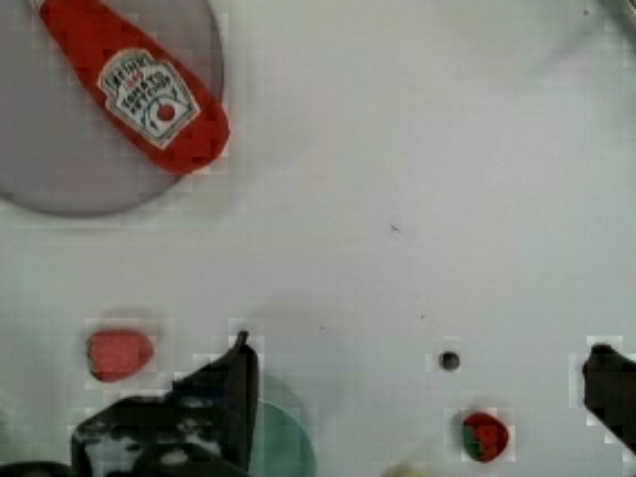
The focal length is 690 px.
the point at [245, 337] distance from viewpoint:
21.9 inches
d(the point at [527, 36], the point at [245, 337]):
13.2 inches
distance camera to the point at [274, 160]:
22.0 inches
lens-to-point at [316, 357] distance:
22.0 inches
